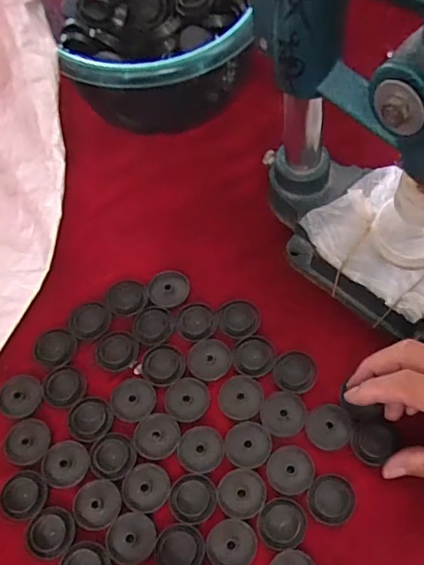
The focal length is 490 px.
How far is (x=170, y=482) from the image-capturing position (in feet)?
1.07

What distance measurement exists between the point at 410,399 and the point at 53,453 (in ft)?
0.82

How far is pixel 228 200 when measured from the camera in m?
0.45

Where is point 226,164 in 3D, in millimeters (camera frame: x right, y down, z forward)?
(15, -101, 457)

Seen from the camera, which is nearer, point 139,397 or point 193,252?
point 139,397

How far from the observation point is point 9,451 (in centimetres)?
35.2

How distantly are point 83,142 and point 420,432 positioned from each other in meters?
0.37

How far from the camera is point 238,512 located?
12.24 inches

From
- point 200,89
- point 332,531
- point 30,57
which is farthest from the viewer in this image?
point 200,89

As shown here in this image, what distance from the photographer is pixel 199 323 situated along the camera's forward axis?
1.263 feet

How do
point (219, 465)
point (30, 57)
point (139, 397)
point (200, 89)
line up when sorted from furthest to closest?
point (200, 89) > point (30, 57) > point (139, 397) > point (219, 465)

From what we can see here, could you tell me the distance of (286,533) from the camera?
299 mm

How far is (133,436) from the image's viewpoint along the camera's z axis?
1.143ft

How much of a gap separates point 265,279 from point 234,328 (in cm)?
5.1

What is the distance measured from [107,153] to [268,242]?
0.549 ft

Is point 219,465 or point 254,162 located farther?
point 254,162

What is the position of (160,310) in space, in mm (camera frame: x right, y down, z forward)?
(-40, 25, 396)

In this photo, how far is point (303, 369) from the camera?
0.35 m

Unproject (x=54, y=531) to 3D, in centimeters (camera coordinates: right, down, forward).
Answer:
(-10.7, 17.0, 32.2)

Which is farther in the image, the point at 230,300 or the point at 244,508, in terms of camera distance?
the point at 230,300

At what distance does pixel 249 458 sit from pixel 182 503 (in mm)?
55

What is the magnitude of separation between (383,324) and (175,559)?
22.3cm

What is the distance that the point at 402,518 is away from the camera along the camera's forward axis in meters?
0.29
